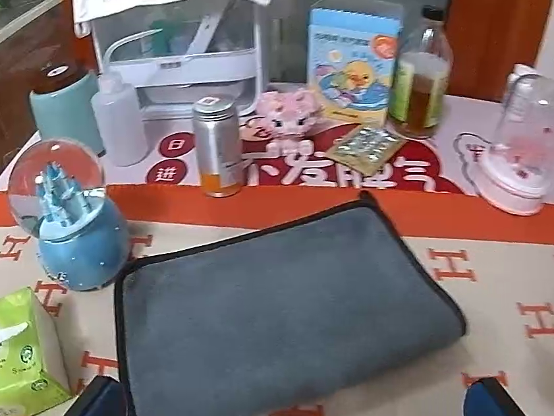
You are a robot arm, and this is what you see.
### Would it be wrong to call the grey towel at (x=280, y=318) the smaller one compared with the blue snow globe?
yes

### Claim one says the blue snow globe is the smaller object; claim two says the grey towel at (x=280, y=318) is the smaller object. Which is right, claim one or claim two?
claim one

